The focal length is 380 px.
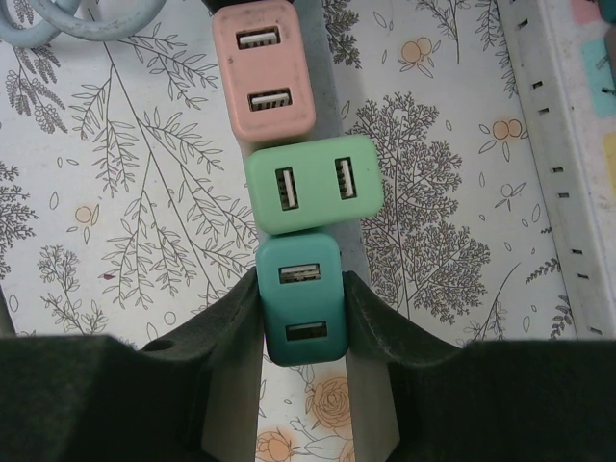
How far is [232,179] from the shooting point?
0.182m

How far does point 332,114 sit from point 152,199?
93 millimetres

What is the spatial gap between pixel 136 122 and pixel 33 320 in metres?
0.104

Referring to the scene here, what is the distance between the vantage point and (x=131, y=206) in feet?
0.583

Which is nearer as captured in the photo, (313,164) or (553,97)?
(313,164)

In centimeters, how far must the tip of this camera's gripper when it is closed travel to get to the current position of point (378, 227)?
5.9

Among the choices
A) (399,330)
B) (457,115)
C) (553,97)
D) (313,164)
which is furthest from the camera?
(457,115)

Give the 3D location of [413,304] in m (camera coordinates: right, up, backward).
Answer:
(0.054, -0.039, -0.196)

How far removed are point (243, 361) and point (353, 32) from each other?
163 mm

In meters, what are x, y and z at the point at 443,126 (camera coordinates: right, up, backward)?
(0.068, 0.053, -0.192)

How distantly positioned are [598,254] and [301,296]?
5.85 inches

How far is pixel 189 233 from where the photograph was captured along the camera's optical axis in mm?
181

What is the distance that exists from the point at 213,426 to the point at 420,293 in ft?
0.485

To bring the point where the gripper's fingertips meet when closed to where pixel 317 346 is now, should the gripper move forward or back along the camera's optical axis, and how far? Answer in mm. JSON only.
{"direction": "back", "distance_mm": 30}

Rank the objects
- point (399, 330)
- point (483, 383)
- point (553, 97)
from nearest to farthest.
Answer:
point (483, 383), point (399, 330), point (553, 97)

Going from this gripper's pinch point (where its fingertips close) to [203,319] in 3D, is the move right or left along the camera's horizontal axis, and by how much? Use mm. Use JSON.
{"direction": "left", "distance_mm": 25}

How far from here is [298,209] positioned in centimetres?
11.2

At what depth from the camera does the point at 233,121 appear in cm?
11.1

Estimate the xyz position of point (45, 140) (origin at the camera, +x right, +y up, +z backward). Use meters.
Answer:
(-0.121, 0.041, -0.172)

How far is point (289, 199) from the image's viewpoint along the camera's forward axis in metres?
0.112

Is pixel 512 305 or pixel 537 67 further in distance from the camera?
pixel 512 305

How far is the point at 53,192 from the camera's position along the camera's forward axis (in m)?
0.173

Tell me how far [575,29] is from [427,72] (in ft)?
0.207

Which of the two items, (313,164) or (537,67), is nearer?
(313,164)

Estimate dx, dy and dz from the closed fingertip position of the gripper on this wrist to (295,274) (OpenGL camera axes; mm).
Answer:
(-3, 5, 32)

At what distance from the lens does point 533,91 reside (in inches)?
7.21

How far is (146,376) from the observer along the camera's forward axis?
0.045 m
